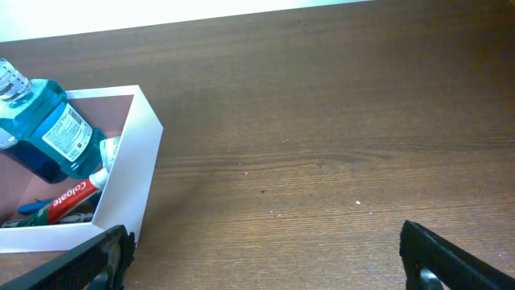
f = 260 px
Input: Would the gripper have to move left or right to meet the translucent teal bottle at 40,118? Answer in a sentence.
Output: The translucent teal bottle at 40,118 lies to the gripper's left.
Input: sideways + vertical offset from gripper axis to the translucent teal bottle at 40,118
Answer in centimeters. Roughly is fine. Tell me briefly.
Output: Go 25 centimetres left and 3 centimetres down.
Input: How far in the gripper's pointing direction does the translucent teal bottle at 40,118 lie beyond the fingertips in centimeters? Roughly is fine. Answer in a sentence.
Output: For the fingertips to be even with the translucent teal bottle at 40,118, the arm must advance 21 centimetres.
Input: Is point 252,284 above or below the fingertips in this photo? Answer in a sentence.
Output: Point 252,284 appears below the fingertips in the photo.
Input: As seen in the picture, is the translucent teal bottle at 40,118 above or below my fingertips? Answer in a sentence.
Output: The translucent teal bottle at 40,118 appears above the fingertips in the picture.
